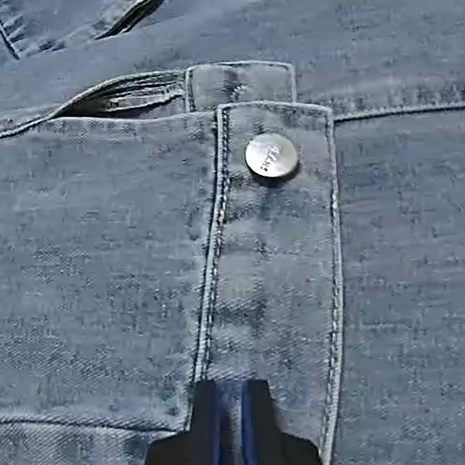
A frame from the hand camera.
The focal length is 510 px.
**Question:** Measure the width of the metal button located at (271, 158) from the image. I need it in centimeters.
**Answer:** about 1.7 centimetres

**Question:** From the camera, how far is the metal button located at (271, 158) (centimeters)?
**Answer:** about 15.9 centimetres

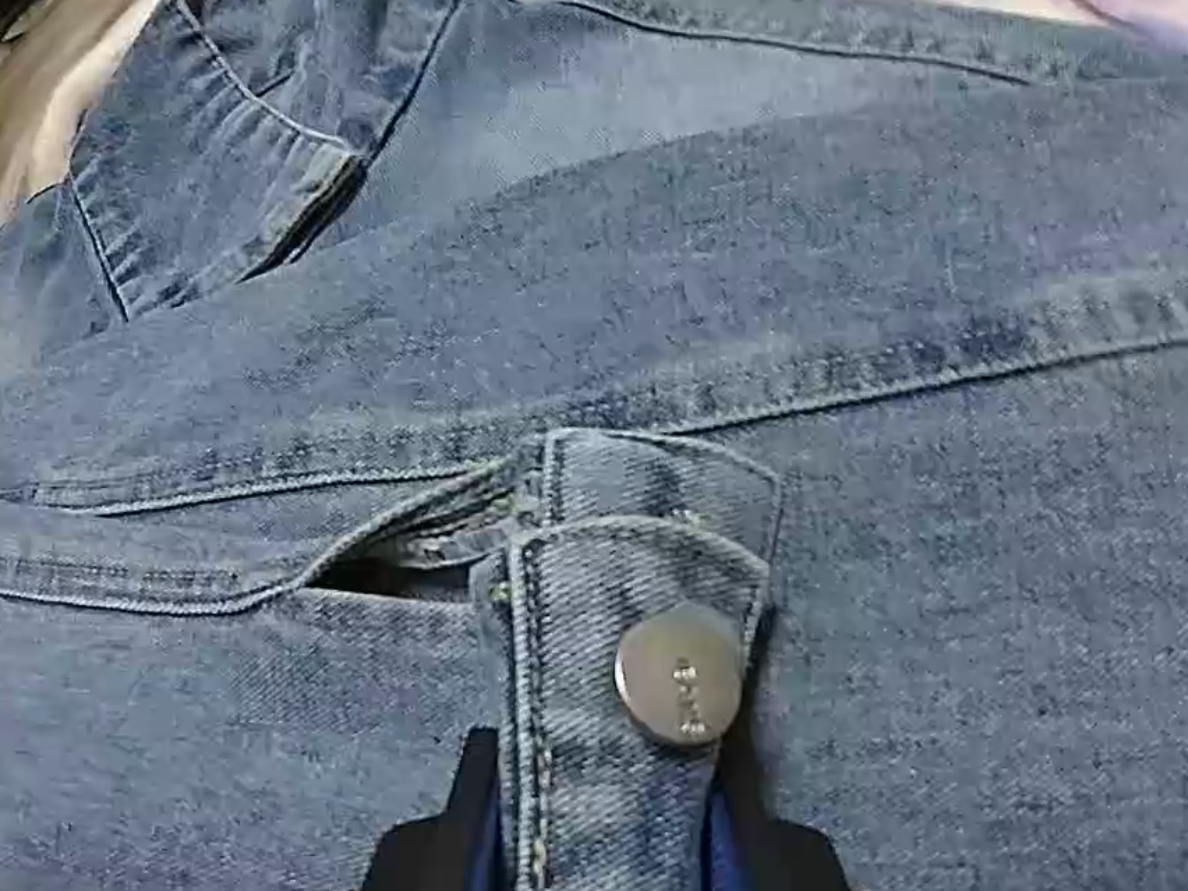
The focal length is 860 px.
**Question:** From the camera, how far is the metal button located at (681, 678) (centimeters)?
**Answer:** about 10.8 centimetres

